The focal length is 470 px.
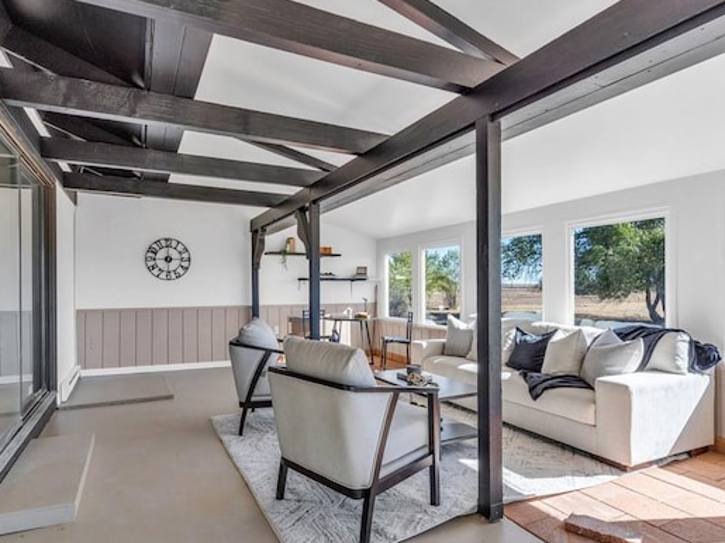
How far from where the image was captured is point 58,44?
2900 millimetres

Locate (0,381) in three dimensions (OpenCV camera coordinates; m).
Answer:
(-2.25, 0.69, 2.78)

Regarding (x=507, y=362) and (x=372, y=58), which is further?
(x=507, y=362)

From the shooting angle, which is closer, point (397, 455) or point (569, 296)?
point (397, 455)

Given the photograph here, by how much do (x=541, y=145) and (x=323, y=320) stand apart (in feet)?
14.3

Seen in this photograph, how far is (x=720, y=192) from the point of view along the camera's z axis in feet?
11.8

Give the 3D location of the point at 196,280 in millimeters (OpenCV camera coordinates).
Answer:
(-2480, 139, 6843)

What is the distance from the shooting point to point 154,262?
6565 mm

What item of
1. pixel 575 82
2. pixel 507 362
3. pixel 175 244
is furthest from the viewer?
pixel 175 244

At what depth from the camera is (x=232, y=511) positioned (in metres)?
2.45

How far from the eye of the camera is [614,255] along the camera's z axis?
4474 millimetres

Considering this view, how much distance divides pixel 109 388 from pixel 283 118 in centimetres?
388

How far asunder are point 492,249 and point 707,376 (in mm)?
2278

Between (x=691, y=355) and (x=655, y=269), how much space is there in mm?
909

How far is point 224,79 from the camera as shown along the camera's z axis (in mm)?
3371

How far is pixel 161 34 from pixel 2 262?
1771mm

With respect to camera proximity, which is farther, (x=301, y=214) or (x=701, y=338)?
(x=301, y=214)

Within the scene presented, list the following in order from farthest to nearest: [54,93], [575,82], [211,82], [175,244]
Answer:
1. [175,244]
2. [211,82]
3. [54,93]
4. [575,82]

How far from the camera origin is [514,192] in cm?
495

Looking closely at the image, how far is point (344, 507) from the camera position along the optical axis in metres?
2.50

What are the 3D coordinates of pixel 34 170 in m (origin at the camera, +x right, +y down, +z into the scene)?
(-2.61, -0.80, 3.61)

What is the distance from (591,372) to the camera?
11.9 feet

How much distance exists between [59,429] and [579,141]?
479cm
